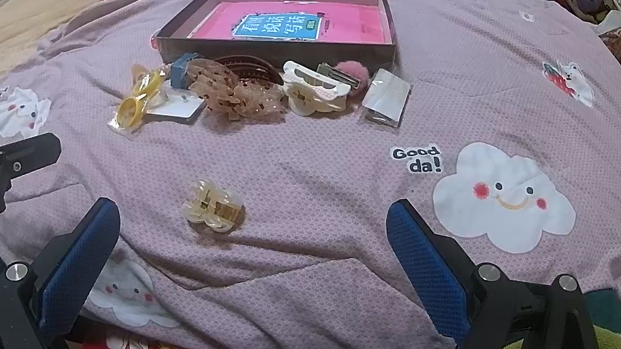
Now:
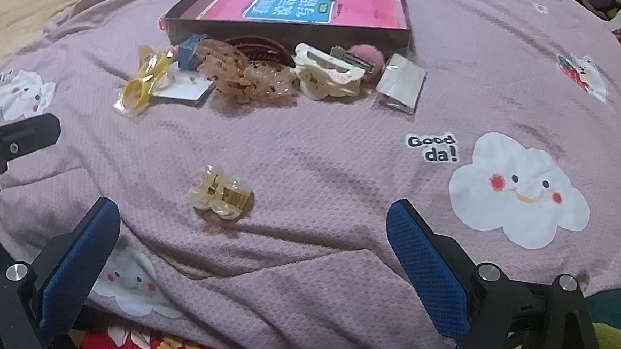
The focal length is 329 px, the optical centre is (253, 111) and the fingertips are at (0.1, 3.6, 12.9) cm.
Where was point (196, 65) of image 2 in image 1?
[188, 84]
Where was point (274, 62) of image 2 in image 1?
[263, 79]
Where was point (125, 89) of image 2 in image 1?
[119, 107]
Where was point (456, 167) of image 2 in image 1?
[440, 178]
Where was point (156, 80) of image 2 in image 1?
[150, 99]
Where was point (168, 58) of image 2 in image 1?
[161, 77]
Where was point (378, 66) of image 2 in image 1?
[363, 81]
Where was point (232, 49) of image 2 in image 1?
[222, 68]
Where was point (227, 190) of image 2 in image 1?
[219, 204]
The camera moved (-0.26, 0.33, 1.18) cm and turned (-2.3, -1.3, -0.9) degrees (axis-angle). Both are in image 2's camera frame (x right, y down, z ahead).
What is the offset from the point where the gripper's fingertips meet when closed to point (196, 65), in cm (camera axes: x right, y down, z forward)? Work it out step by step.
In image 1: (188, 84)
Lens distortion: small
With the camera's turn undone = (188, 84) rotated by (2.3, 1.3, 0.9) degrees = (196, 70)
Shift in y = 70 - 65 = 5 px, too small to triangulate
Depth by eye ~ 36.2 cm
Right of the camera = (x - centre x) * depth / focal length = (196 - 253) * 36.2 / 329 = -6.3 cm
Down from the camera = (y - centre y) * depth / focal length = (65 - 111) * 36.2 / 329 = -5.1 cm
Offset = (right, down, depth) - fingertips = (-6.3, -5.1, 36.2) - (0.1, 3.6, 12.9) = (-6.4, -8.7, 23.3) cm
Between the fingers? no
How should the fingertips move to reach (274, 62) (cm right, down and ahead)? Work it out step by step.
In image 1: (263, 79)
Lens distortion: small
With the camera's turn undone = (263, 79) rotated by (2.3, 1.3, 0.9) degrees = (271, 66)
Shift in y = 66 - 62 = 4 px, too small to triangulate
Depth by eye ~ 33.8 cm
Right of the camera = (x - centre x) * depth / focal length = (274 - 253) * 33.8 / 329 = 2.2 cm
Down from the camera = (y - centre y) * depth / focal length = (62 - 111) * 33.8 / 329 = -5.0 cm
Offset = (right, down, depth) - fingertips = (2.2, -5.0, 33.8) - (0.1, 3.6, 12.9) = (2.1, -8.6, 20.9) cm
Between the fingers? no
